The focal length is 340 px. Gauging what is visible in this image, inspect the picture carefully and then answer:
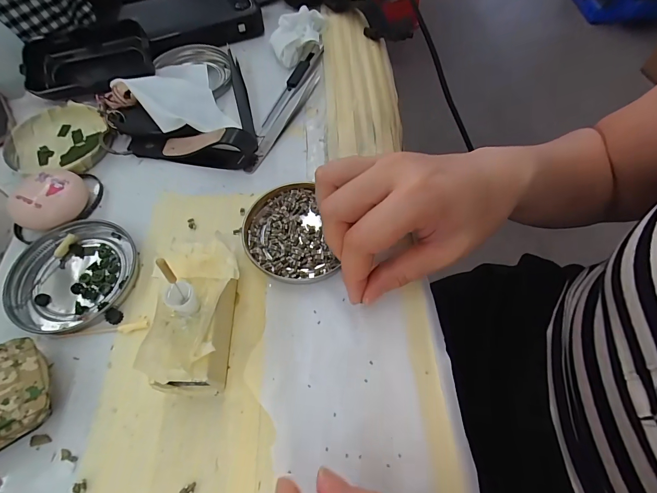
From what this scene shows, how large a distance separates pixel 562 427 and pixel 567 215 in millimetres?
175

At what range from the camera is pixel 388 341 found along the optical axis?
206 mm

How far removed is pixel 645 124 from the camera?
0.277m

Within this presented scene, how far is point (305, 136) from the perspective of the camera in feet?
0.958

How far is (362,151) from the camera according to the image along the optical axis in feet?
0.918

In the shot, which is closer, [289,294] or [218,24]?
[289,294]

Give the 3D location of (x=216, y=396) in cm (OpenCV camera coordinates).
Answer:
(-6.3, 8.4, 19.4)

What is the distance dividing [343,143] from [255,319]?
0.520 ft

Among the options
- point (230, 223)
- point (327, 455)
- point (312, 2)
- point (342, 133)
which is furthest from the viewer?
point (312, 2)

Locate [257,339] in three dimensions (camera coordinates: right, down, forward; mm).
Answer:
(-43, 57, 210)

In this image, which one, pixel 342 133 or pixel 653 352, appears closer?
pixel 653 352

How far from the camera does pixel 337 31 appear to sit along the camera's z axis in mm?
352

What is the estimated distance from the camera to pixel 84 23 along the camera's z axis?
0.344 metres

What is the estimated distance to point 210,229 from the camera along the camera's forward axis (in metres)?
0.251

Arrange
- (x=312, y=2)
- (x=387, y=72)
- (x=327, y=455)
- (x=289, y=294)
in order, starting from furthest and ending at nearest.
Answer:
(x=312, y=2) → (x=387, y=72) → (x=289, y=294) → (x=327, y=455)

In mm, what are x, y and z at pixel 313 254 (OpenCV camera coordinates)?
(-10, 5, 232)

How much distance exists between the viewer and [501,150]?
0.794 ft

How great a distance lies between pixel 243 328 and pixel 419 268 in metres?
0.113

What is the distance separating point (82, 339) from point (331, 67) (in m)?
0.300

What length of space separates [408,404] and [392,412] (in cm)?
1.0

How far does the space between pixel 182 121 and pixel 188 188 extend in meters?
0.053

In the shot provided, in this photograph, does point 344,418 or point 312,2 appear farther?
point 312,2

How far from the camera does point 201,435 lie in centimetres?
18.6
